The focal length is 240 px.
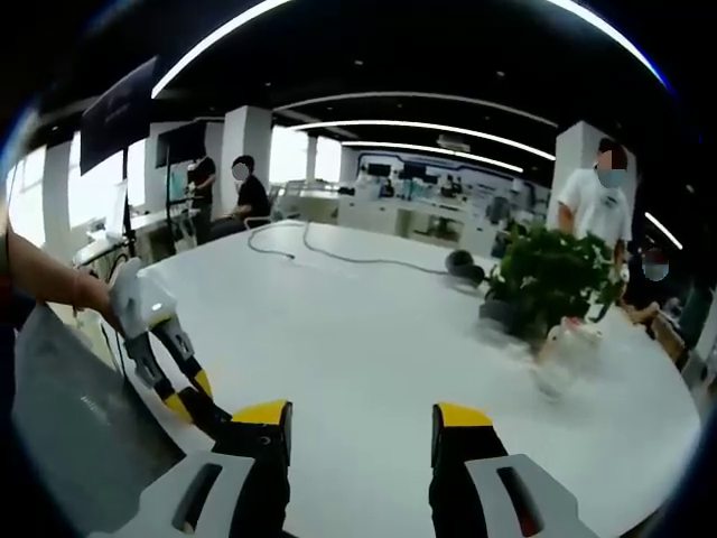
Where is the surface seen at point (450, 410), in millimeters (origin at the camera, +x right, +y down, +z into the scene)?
(42, 57, 92)

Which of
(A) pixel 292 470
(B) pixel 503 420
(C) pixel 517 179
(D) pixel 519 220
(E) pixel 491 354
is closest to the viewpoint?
(A) pixel 292 470

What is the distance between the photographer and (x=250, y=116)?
107.12 inches

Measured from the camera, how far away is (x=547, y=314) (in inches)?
15.75

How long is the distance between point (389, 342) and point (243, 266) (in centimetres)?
52.4

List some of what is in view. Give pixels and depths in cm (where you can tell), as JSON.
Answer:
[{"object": "cable", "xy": [336, 257]}, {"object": "potted green plant", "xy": [551, 275], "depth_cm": 37.6}]

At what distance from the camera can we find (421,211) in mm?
2729

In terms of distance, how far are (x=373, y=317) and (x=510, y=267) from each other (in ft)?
1.175

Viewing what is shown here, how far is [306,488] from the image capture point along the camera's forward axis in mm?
180

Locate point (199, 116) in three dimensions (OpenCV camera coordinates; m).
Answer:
(-2.746, -2.972, 2.566)

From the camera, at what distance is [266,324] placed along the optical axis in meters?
0.437

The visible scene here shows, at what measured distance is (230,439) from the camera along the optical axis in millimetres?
64

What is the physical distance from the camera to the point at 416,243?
1085mm

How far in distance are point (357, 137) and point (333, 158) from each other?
82.9 cm

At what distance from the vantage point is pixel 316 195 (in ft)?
10.201

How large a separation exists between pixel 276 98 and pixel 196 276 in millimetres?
4050

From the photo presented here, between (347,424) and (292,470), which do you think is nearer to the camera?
(292,470)

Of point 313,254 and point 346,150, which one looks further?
point 346,150
